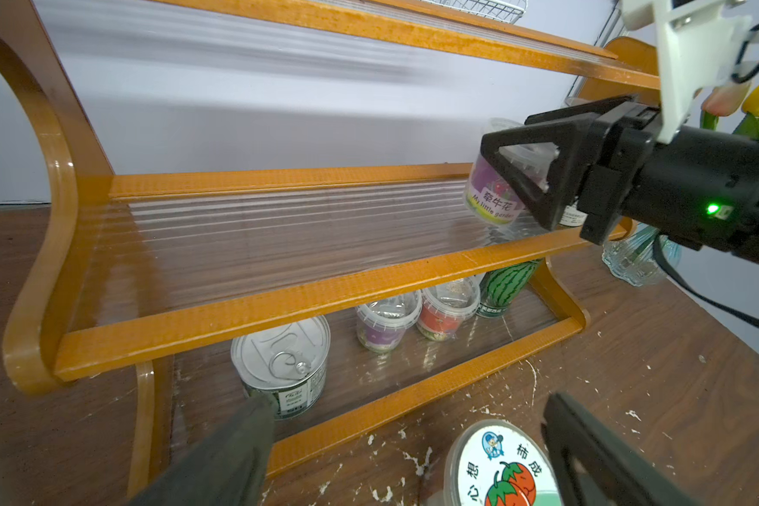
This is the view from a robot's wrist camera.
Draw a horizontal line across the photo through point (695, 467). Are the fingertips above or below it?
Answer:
above
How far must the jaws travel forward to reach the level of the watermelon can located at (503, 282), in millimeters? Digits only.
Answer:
222
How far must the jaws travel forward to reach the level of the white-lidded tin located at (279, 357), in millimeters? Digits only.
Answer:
106
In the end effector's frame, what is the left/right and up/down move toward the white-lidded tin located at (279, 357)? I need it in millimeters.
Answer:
left: 100, then down: 93
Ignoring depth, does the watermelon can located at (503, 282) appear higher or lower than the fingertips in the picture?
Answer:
higher
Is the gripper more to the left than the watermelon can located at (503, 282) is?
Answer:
yes
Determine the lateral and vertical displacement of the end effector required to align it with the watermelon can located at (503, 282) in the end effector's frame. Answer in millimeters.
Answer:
right: 115, then down: 103
